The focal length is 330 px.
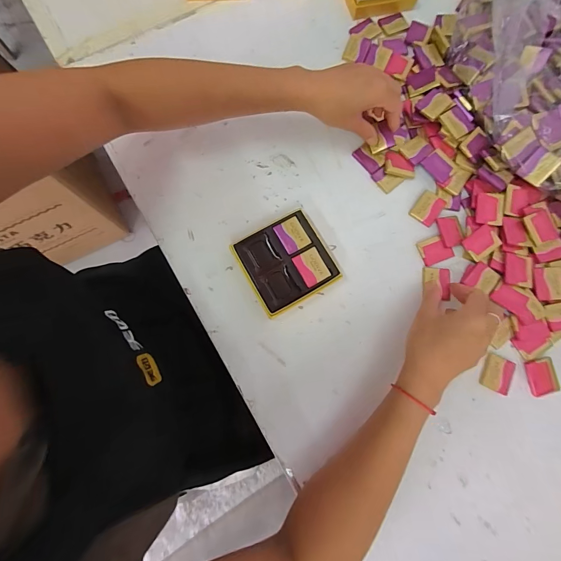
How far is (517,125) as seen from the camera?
1.299 ft

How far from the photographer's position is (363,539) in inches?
11.91

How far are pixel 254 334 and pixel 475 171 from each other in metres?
0.351

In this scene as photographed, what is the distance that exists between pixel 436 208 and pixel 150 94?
360 mm

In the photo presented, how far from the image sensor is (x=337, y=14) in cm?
46.8

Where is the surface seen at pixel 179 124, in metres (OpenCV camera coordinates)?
(-0.113, -0.176, 0.367)

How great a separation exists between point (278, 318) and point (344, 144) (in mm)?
250

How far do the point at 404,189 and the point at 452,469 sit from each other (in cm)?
33.4

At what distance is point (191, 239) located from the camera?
1.359 ft

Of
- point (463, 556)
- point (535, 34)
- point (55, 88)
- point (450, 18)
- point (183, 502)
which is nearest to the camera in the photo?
point (55, 88)

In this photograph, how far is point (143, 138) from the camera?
1.431 ft

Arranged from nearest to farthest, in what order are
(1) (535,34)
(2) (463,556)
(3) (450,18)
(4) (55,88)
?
1. (4) (55,88)
2. (2) (463,556)
3. (1) (535,34)
4. (3) (450,18)

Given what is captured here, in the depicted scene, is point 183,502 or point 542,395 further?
point 183,502

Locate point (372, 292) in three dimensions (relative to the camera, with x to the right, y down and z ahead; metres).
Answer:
(0.115, 0.015, 0.413)

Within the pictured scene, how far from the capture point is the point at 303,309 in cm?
40.1

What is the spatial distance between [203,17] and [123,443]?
2.033 ft

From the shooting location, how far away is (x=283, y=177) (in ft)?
1.419

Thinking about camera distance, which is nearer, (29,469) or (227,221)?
(29,469)

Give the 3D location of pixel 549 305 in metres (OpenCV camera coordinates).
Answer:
(0.322, 0.029, 0.393)

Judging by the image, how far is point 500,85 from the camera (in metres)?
0.412

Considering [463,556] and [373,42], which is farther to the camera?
[373,42]

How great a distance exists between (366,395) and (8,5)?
2265 mm

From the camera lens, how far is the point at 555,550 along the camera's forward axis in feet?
1.217
